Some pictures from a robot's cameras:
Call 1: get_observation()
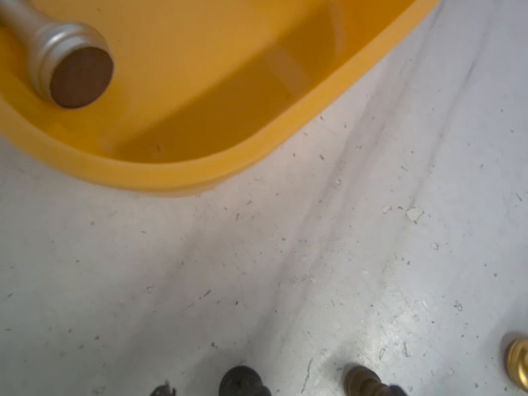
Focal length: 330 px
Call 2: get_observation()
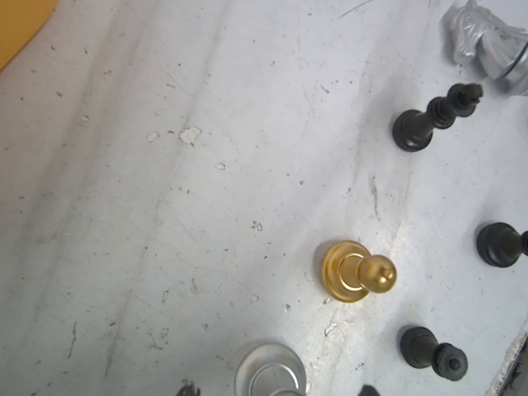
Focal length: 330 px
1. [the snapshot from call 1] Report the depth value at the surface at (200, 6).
Maybe 155 mm.
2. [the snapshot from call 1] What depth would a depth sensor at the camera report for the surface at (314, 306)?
Looks like 146 mm.
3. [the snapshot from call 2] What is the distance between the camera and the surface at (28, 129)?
Roughly 134 mm.
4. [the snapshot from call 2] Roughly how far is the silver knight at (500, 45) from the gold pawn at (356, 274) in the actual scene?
Estimated: 131 mm.
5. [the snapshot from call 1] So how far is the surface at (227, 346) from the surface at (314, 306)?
Around 40 mm, point to point.
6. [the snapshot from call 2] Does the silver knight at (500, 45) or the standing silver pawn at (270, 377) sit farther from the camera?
the silver knight
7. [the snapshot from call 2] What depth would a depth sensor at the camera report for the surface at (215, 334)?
Approximately 137 mm.
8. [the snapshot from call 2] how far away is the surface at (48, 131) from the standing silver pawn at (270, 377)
About 128 mm.
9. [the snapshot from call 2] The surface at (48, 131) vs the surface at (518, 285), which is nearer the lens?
The closer one is the surface at (48, 131).
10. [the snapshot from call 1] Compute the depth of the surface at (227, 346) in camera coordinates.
Roughly 135 mm.
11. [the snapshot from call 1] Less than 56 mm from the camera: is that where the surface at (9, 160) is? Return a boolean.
false
